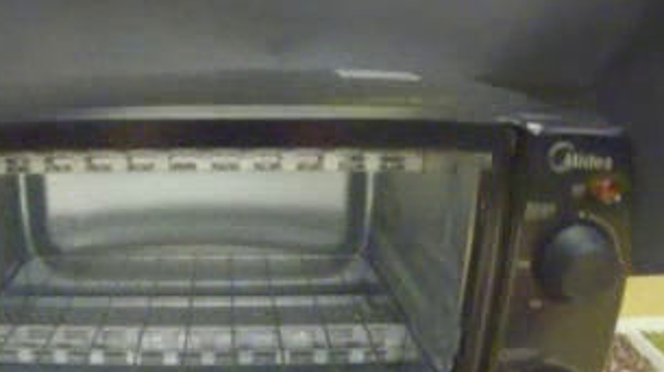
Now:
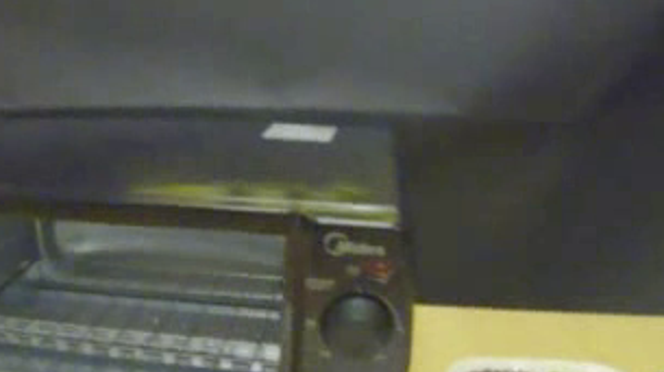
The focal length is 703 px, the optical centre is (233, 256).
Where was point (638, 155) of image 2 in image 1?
[642, 118]
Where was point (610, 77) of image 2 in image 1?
[613, 39]
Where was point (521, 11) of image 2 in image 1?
out of view
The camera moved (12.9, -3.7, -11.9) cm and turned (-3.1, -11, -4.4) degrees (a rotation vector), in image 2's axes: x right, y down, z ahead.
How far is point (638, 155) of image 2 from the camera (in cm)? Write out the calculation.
Match in image 1: (642, 118)
Lens distortion: too large to triangulate
Estimated depth ≈ 66.0 cm
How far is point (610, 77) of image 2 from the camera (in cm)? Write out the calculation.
Match in image 1: (613, 39)
Lens distortion: too large to triangulate
Estimated depth ≈ 63.0 cm
